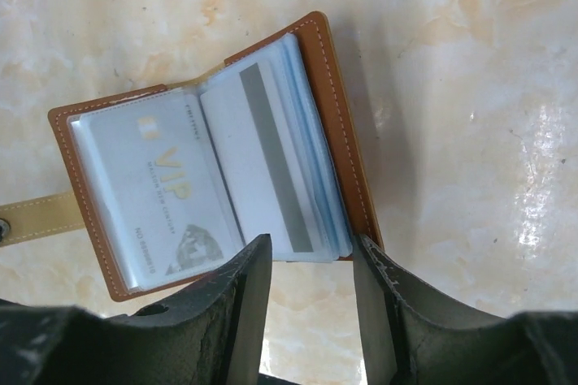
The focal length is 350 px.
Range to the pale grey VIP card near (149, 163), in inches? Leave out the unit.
6.8
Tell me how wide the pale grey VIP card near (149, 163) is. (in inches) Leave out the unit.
2.4
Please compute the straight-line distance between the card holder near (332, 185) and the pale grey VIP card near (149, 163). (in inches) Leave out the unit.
3.7
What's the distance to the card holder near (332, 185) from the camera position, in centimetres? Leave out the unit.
14.3
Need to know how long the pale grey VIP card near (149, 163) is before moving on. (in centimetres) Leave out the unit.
9.1
